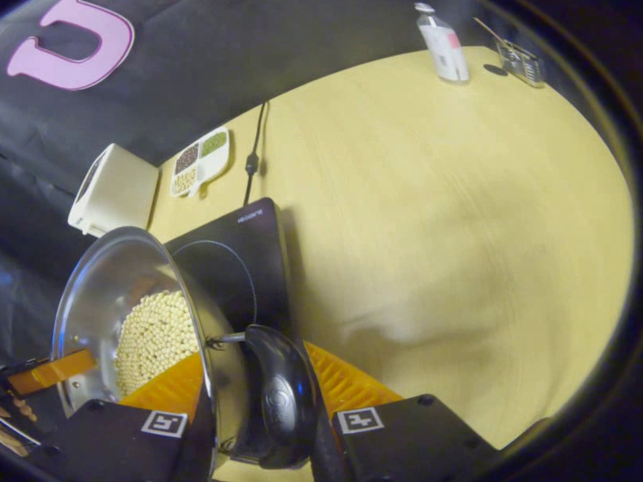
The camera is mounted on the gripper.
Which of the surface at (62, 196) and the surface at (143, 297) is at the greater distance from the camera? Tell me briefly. I think the surface at (62, 196).
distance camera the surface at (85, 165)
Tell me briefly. I'd estimate 0.424m.
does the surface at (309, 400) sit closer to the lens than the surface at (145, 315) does Yes
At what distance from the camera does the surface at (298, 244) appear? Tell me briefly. The surface at (298, 244) sits about 0.318m away.
